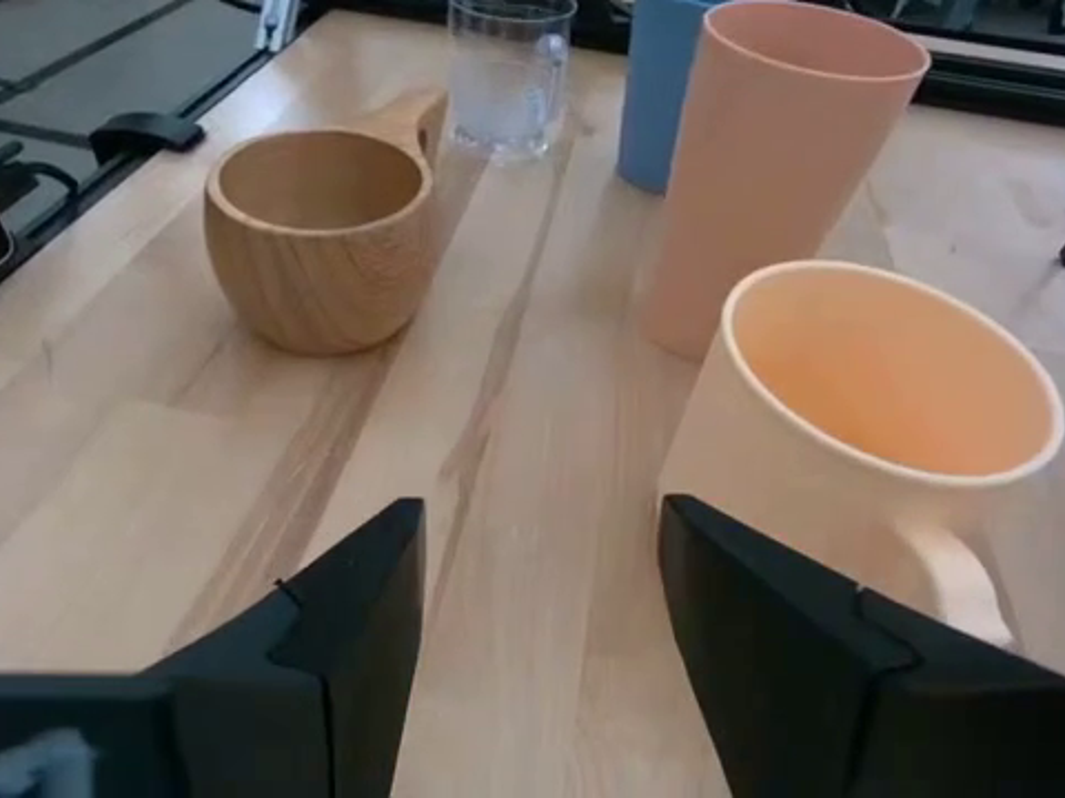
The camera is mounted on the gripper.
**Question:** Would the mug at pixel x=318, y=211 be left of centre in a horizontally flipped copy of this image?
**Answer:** no

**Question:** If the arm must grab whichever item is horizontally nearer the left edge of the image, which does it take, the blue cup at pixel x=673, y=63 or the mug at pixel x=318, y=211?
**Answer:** the mug

